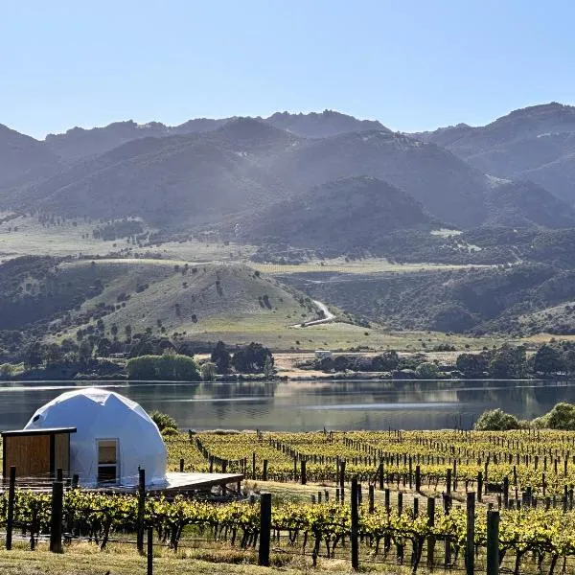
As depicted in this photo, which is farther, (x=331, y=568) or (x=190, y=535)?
(x=190, y=535)

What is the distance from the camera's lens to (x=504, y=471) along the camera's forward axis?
57.4 meters

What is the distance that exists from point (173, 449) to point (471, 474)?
2478 cm

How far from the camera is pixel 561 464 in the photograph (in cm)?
6694

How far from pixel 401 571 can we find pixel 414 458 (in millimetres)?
45203

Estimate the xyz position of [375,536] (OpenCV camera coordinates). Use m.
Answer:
(2.12, 6.02, 28.97)

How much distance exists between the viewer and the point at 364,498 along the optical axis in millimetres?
44938

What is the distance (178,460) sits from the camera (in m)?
68.1

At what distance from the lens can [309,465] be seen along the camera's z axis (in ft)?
212

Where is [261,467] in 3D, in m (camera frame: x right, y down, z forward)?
(-1.44, 9.80, 65.25)

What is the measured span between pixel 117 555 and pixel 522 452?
5277cm

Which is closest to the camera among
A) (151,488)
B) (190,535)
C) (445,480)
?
(190,535)

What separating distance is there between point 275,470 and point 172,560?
35.4m

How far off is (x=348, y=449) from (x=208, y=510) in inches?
1841

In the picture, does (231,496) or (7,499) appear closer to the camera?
(7,499)

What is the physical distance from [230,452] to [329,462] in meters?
8.43

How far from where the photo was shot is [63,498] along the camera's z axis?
1248 inches

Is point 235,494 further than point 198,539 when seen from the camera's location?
Yes

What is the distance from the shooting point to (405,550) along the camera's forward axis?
1228 inches

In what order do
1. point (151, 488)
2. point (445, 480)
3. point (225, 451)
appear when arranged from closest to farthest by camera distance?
point (151, 488), point (445, 480), point (225, 451)

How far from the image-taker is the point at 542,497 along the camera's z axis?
47.5 meters

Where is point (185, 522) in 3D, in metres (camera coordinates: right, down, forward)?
(-2.52, 5.81, 29.56)

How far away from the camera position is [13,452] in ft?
143
